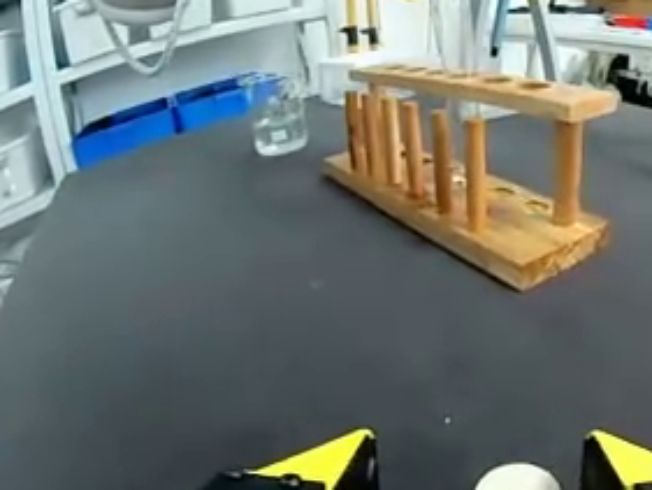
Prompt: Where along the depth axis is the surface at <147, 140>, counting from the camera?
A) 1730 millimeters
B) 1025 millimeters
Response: A

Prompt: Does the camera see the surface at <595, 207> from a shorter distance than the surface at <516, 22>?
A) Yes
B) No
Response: A

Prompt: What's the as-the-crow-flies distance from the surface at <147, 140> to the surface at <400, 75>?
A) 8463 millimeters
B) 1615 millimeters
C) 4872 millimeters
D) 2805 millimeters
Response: B

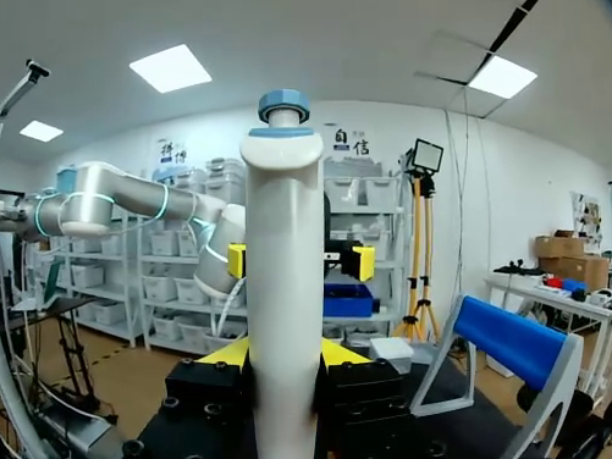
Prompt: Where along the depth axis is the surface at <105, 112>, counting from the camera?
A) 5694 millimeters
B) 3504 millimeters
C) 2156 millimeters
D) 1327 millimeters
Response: C

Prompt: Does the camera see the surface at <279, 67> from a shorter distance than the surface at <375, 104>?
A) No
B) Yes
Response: B

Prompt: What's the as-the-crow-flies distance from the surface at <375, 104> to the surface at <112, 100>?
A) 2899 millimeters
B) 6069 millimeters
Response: A

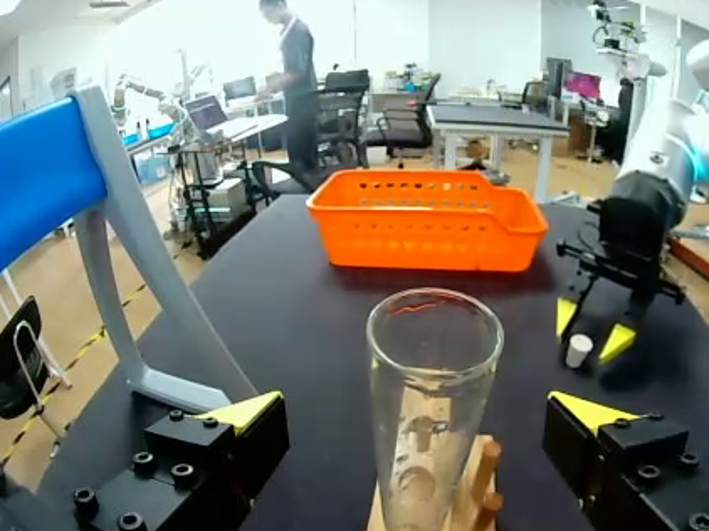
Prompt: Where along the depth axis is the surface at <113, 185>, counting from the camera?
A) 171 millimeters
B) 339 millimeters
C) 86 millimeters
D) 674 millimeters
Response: A

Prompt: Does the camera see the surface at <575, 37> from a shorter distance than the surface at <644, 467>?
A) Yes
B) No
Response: B

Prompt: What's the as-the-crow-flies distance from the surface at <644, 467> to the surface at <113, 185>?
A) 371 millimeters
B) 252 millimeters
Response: B

